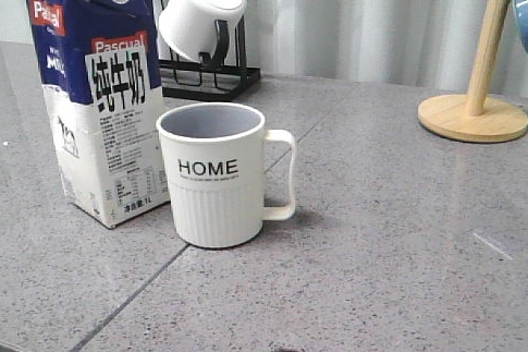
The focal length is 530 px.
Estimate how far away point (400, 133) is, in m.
0.64
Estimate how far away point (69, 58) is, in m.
0.38
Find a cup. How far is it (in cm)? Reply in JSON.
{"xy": [213, 174], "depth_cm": 39.8}
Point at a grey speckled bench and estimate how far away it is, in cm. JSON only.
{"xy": [447, 305], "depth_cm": 37.5}
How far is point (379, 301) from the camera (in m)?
0.38
